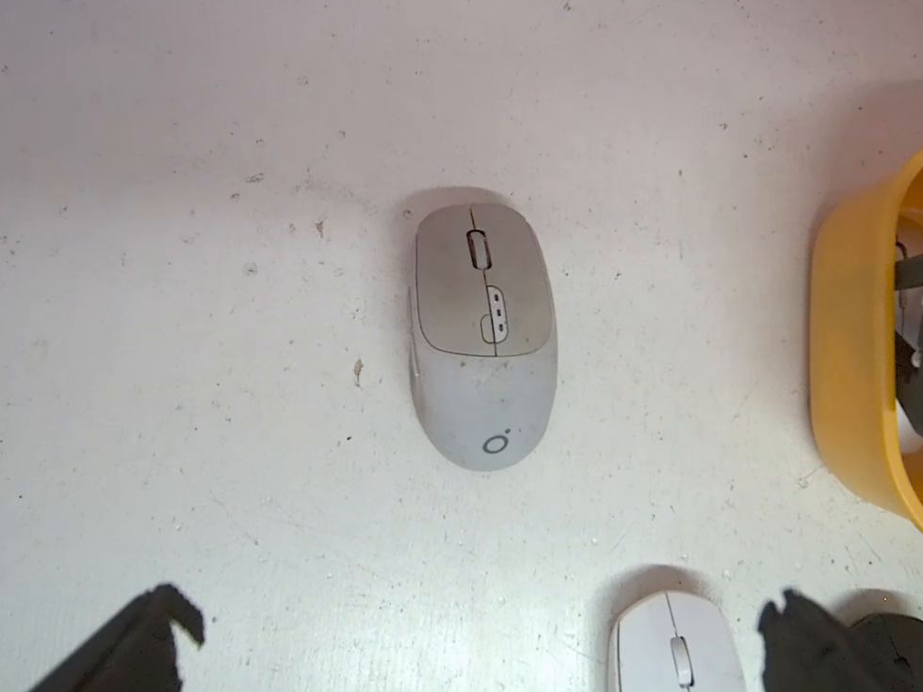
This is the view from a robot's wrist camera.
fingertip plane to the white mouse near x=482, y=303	0.16 metres
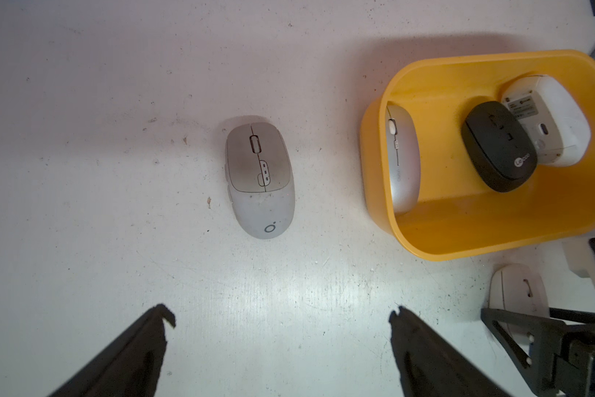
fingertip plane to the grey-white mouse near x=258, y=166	0.15 metres
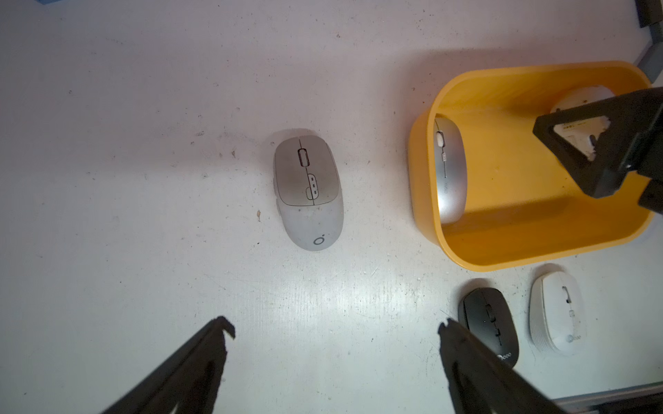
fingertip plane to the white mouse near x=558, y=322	0.12 metres
